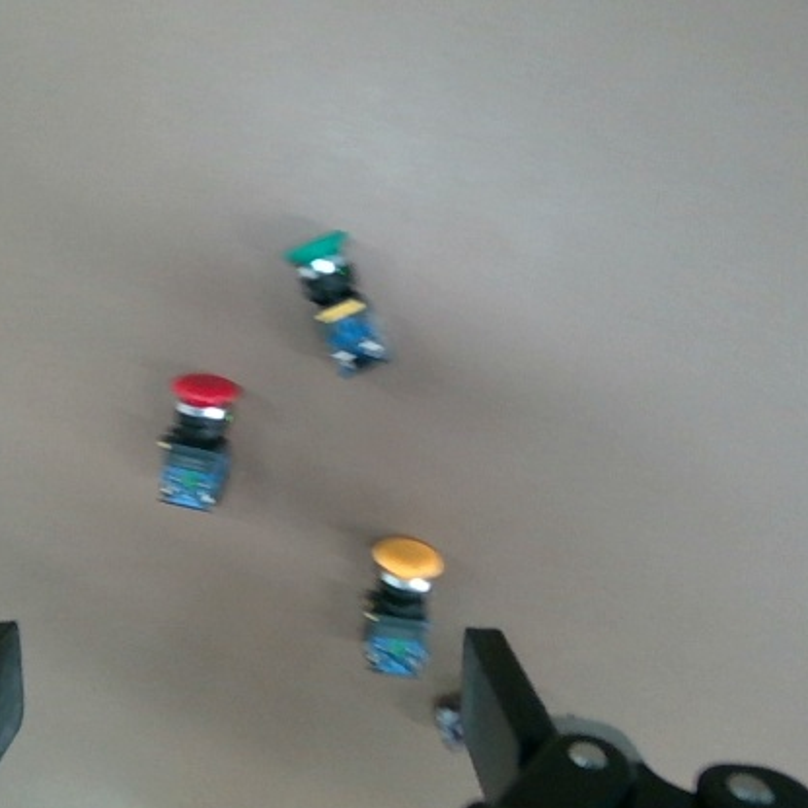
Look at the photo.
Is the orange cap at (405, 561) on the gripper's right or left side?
Right
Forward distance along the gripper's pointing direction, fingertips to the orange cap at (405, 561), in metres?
0.28 metres
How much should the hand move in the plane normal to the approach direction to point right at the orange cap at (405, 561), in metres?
Right: 0.08 metres; down: 0.09 metres
